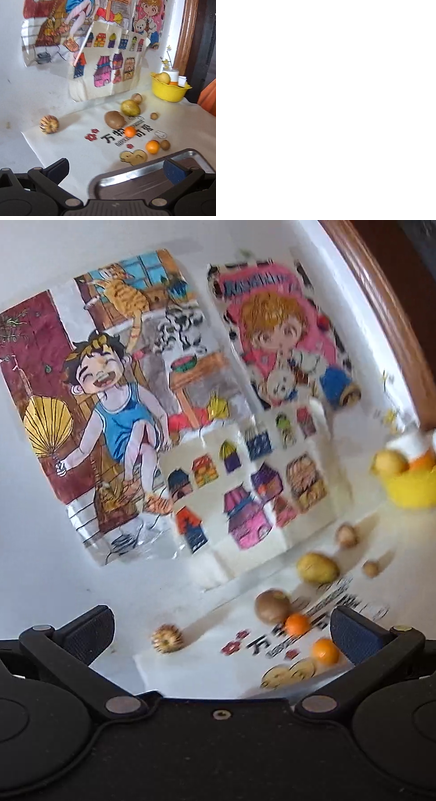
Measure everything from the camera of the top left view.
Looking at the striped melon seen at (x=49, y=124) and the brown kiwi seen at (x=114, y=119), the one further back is the brown kiwi.
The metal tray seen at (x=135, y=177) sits 27.2 centimetres from the camera.
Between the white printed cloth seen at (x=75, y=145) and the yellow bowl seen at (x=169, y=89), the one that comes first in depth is the white printed cloth.
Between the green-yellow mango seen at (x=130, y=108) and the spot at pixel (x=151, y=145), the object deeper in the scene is the green-yellow mango seen at (x=130, y=108).
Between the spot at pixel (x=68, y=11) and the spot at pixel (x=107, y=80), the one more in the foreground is the spot at pixel (x=68, y=11).
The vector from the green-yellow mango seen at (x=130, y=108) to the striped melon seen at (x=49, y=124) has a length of 27.0 centimetres.
